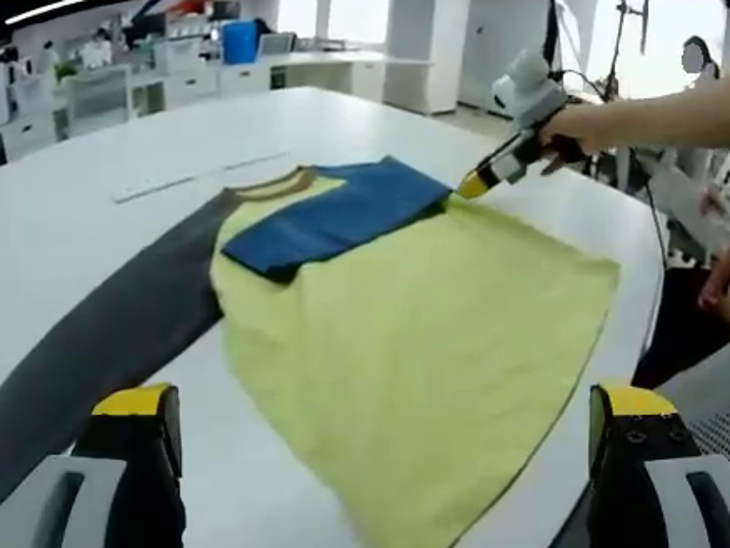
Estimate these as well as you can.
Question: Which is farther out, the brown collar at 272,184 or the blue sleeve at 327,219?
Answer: the brown collar

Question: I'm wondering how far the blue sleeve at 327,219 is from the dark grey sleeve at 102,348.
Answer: approximately 260 millimetres

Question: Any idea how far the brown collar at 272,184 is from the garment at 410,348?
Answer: approximately 312 millimetres

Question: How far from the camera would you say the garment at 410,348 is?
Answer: approximately 250 millimetres

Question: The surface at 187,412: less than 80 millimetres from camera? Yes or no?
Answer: no

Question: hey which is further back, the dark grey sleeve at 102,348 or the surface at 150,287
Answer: the surface at 150,287

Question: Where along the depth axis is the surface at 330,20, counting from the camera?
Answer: approximately 5025 millimetres

